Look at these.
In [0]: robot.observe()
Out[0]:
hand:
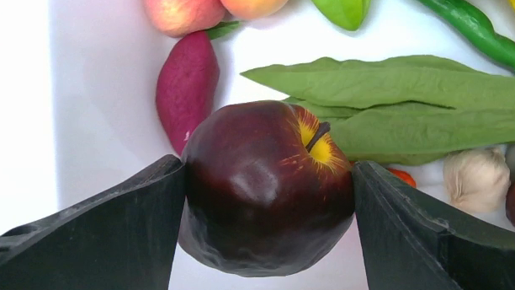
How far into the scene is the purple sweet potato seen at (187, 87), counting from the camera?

11.6 inches

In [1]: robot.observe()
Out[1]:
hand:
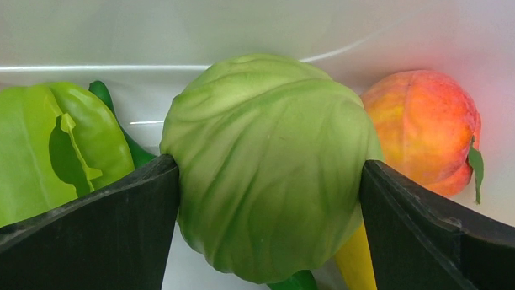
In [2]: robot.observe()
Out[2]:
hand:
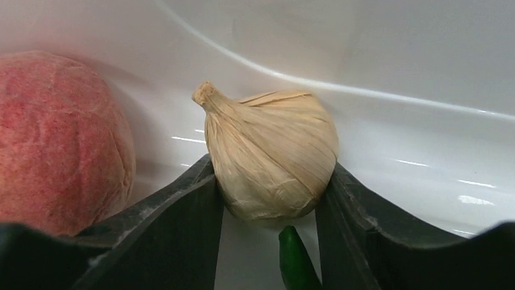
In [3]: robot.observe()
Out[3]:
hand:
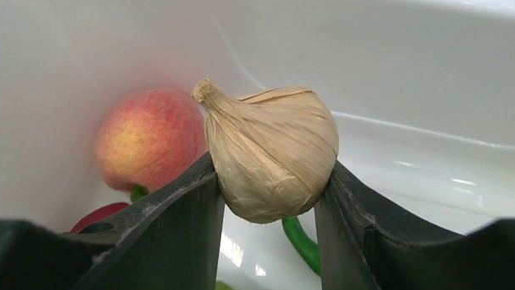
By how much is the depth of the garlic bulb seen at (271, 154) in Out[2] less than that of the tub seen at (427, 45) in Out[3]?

2.6 inches

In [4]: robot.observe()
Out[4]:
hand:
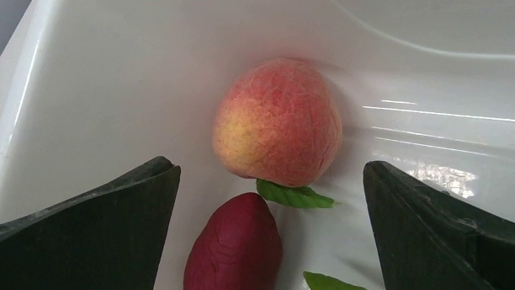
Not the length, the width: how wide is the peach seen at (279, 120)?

2.7 inches

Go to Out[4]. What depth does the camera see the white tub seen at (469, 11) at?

5.1 inches

